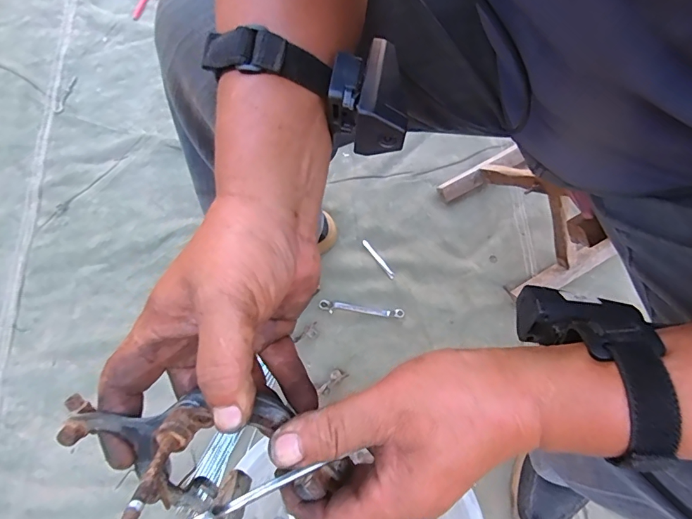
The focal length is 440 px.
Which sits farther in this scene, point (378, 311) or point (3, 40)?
point (3, 40)

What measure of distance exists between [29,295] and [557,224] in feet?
2.87

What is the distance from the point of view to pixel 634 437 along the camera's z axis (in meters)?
0.19

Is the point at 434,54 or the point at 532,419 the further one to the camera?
the point at 434,54

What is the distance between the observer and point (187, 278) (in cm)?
21.0

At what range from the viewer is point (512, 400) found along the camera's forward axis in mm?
200

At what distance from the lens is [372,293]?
74.8cm

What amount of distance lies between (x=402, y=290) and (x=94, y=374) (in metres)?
0.52

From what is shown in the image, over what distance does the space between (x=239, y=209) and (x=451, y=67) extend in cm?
24.3

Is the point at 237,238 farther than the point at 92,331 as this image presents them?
No

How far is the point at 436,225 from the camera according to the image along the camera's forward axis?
774 mm

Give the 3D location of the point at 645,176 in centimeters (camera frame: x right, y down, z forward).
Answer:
(21.2, -5.8, 29.3)

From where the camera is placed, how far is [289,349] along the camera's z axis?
262 millimetres

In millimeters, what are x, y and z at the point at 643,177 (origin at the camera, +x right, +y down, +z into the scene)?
(213, -59, 296)

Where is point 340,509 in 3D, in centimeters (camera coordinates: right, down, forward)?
(-0.2, 12.1, 21.2)

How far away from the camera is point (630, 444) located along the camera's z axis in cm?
19.3

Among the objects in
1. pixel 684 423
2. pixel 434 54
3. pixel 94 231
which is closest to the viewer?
pixel 684 423

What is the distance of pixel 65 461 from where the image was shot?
2.270 ft

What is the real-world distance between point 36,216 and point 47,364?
26.2 centimetres

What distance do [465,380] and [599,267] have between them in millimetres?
645

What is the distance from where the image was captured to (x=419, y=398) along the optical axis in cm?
19.7

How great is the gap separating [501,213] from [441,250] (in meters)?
0.13

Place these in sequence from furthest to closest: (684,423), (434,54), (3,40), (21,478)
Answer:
(3,40), (21,478), (434,54), (684,423)
